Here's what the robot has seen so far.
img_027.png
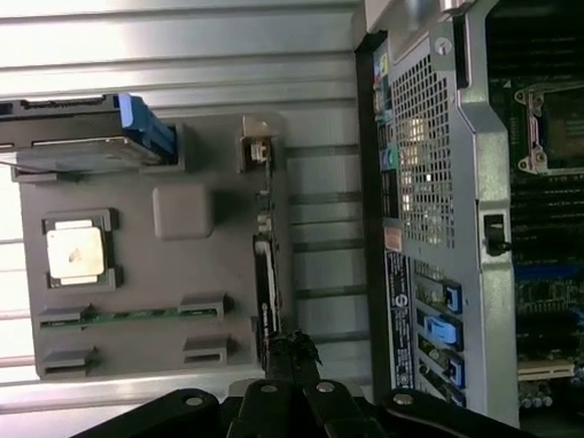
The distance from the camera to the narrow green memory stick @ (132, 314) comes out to 35.2 centimeters.
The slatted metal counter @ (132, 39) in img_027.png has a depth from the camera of 36.5 centimeters.
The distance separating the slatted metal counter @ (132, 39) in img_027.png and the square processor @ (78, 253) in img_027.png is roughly 18.0 centimeters.
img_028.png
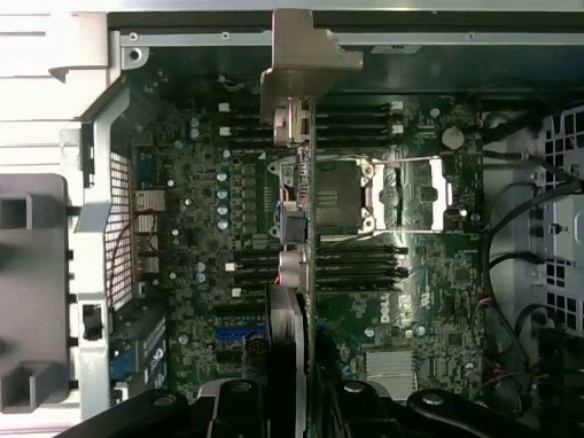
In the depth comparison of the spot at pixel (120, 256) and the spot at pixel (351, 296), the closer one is the spot at pixel (120, 256).
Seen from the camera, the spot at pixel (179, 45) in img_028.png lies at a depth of 24.2 centimeters.
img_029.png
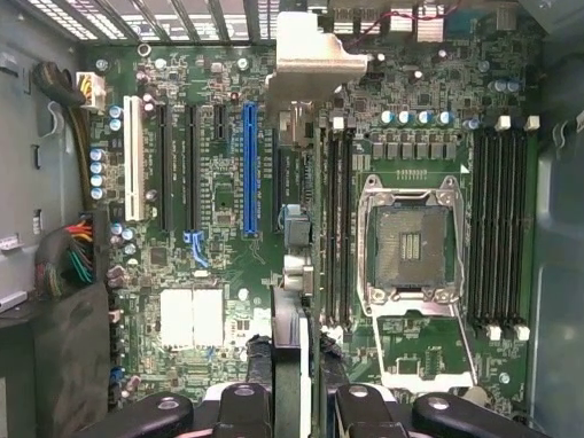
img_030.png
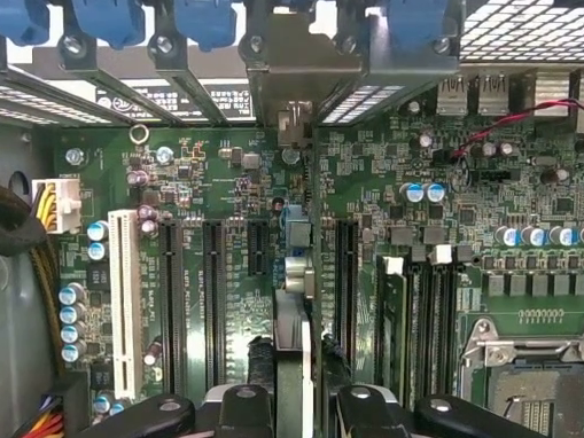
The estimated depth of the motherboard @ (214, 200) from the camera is 20.9 centimeters.
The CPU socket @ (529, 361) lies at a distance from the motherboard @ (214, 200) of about 17.0 centimeters.
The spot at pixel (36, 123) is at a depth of 18.4 centimeters.
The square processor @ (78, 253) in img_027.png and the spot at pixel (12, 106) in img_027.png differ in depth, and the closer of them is the spot at pixel (12, 106) in img_027.png.
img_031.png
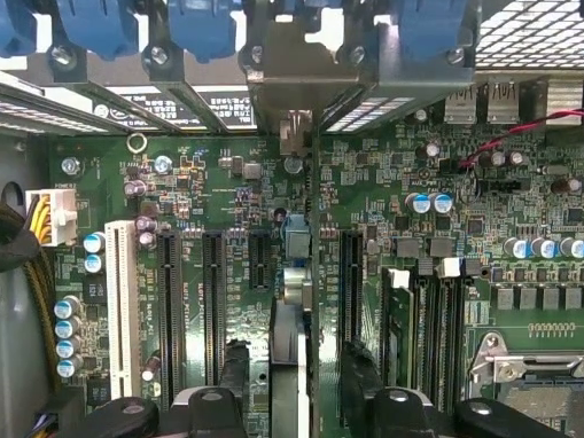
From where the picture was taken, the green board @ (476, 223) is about 20.9 centimeters away.
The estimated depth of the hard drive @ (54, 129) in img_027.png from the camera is 21.2 centimeters.
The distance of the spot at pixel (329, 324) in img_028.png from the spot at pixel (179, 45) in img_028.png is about 26.5 centimeters.
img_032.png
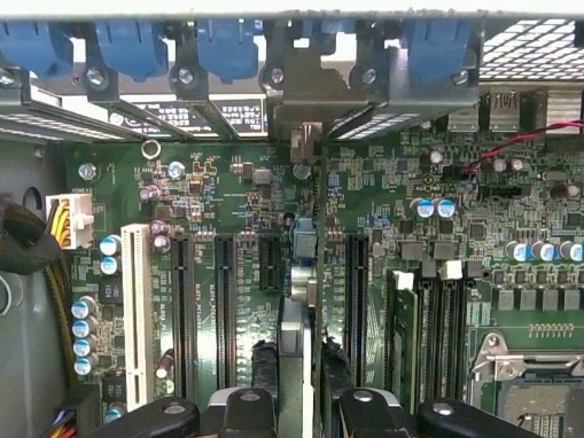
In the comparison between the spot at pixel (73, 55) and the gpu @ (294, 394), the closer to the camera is the spot at pixel (73, 55).
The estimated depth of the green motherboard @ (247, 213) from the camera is 21.1 centimeters.
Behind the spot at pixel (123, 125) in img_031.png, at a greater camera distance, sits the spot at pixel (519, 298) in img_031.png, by 3.8 centimeters.
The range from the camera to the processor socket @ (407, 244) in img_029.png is 33.0 centimeters.
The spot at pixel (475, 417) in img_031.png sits 9.9 centimeters from the camera.
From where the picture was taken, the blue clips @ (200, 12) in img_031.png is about 7.9 centimeters away.
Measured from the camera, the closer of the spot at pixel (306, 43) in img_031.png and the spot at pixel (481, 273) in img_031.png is the spot at pixel (306, 43) in img_031.png.
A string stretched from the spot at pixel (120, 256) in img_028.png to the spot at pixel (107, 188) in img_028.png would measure 8.4 centimeters.
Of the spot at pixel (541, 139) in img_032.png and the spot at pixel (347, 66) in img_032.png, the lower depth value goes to the spot at pixel (347, 66) in img_032.png.
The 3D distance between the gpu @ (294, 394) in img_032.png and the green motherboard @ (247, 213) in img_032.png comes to 9.6 centimeters.
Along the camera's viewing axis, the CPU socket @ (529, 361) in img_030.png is 22.3 centimeters out.
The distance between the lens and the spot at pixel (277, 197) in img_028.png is 39.7 centimeters.
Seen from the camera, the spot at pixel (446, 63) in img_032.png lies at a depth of 9.3 centimeters.
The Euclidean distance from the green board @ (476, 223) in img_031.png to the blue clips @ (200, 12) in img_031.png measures 16.9 centimeters.
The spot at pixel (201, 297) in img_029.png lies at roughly 32.5 centimeters from the camera.
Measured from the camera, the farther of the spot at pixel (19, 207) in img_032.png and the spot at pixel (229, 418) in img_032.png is the spot at pixel (19, 207) in img_032.png.
